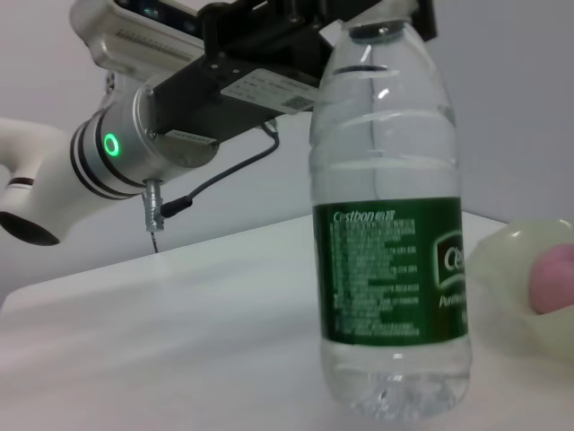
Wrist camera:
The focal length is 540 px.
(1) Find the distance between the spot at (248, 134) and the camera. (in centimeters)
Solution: 78.6cm
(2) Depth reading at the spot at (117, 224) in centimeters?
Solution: 76.1cm
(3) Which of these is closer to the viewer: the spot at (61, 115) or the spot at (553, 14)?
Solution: the spot at (553, 14)
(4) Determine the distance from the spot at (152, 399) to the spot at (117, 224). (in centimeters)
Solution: 39.8cm
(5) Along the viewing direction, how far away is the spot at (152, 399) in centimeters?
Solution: 41.1cm
